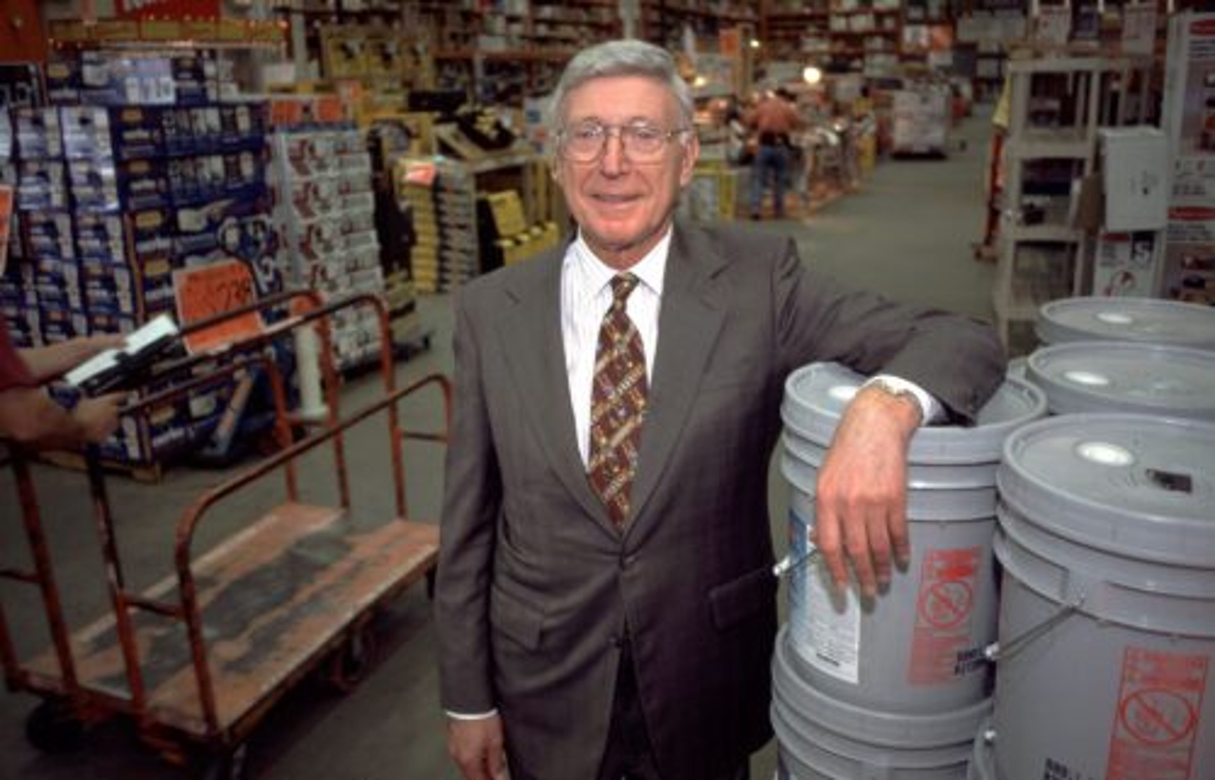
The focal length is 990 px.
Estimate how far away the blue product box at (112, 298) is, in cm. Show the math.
Edge pixels: (84, 295), (135, 304)
Physical span ≈ 26.4 cm
Apparent span = √((135 - 84)² + (304 - 295)²) = 52 px
Depth = focal length × physical span / apparent span = 990 × 26.4 / 52 = 502.6 cm
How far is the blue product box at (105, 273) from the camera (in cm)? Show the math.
Edge pixels: (80, 270), (132, 279)
Physical span ≈ 26.9 cm
Apparent span = √((132 - 80)² + (279 - 270)²) = 53 px
Depth = focal length × physical span / apparent span = 990 × 26.9 / 53 = 502.5 cm
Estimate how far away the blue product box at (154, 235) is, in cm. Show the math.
Edge pixels: (152, 209), (152, 255)
Physical span ≈ 23.6 cm
Apparent span = 255 - 209 = 46 px
Depth = focal length × physical span / apparent span = 990 × 23.6 / 46 = 507.9 cm
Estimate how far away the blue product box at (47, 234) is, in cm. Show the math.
Edge pixels: (19, 224), (73, 224)
Physical span ≈ 28.0 cm
Apparent span = 73 - 19 = 54 px
Depth = focal length × physical span / apparent span = 990 × 28.0 / 54 = 513.3 cm
